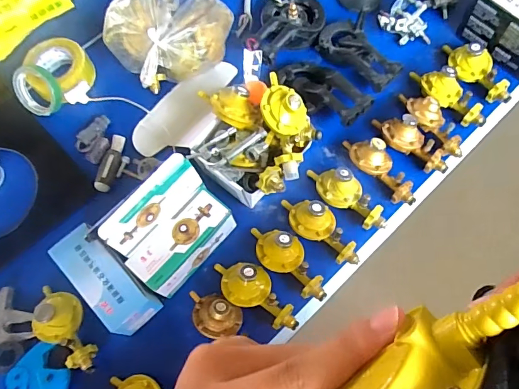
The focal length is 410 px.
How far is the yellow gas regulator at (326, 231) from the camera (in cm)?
72.4
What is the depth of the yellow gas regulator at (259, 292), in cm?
69.7
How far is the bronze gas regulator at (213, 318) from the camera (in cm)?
69.3
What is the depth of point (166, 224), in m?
0.63
